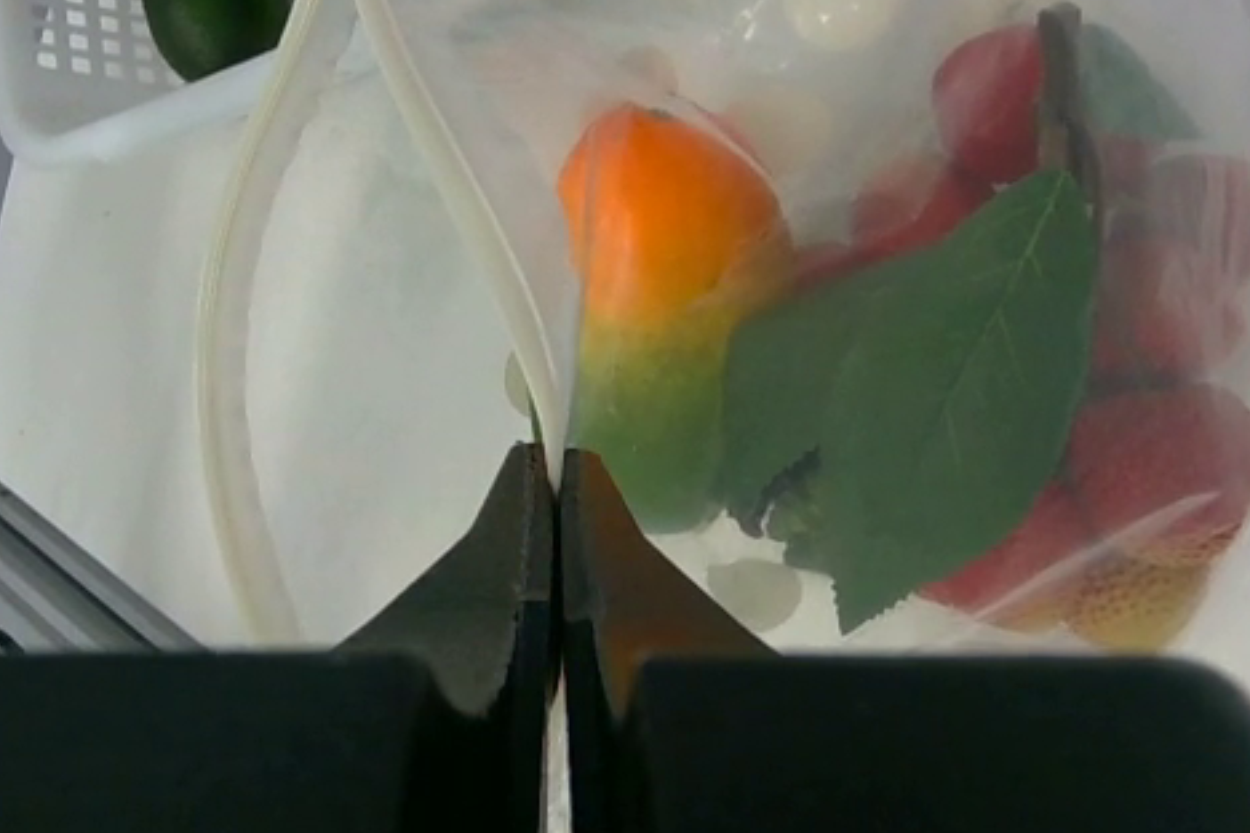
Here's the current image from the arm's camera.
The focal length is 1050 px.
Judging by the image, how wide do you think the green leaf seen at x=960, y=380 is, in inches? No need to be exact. 2 inches.
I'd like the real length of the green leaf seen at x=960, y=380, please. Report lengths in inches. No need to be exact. 4 inches.
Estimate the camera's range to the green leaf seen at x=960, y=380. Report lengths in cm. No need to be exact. 21 centimeters.
